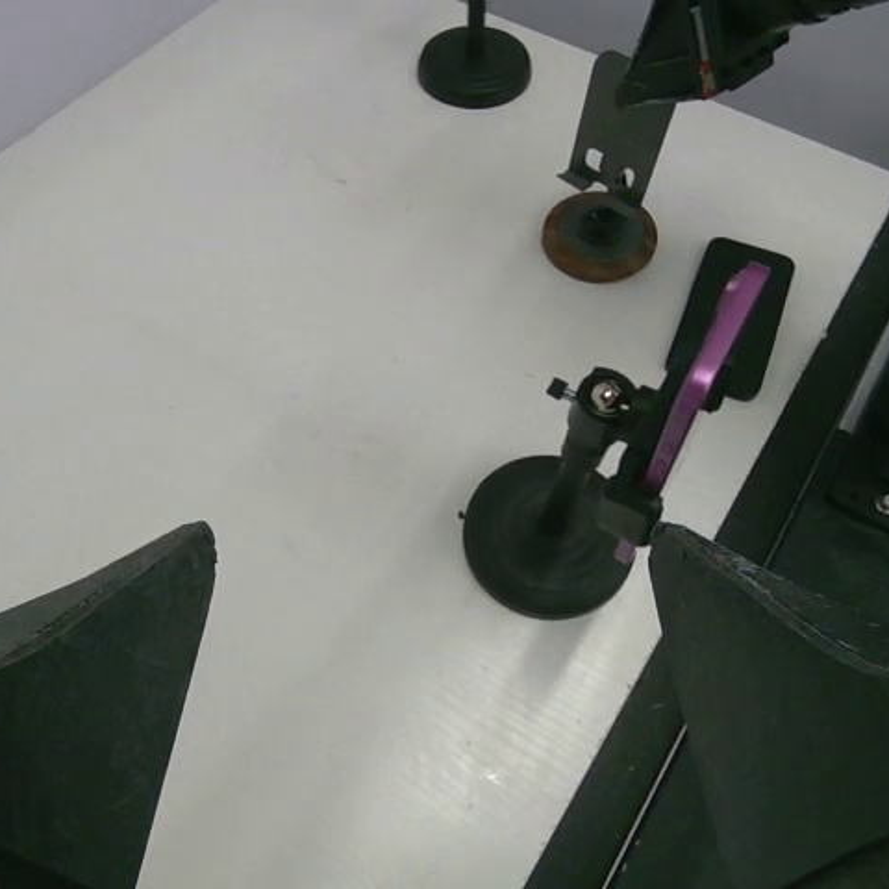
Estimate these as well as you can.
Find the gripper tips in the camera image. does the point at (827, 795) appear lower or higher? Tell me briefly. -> The point at (827, 795) is lower in the camera image.
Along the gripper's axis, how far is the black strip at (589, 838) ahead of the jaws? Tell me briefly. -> Roughly 0.7cm ahead of the tips.
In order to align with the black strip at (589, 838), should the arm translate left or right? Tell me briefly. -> Right, I think.
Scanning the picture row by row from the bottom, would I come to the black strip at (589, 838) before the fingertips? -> Yes.
